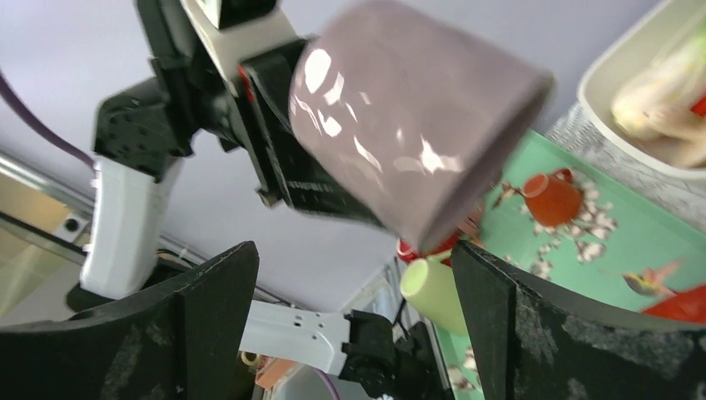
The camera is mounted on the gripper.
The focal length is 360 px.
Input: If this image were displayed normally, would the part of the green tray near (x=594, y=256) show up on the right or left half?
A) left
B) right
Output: B)
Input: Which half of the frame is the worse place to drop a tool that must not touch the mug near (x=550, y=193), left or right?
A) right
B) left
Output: A)
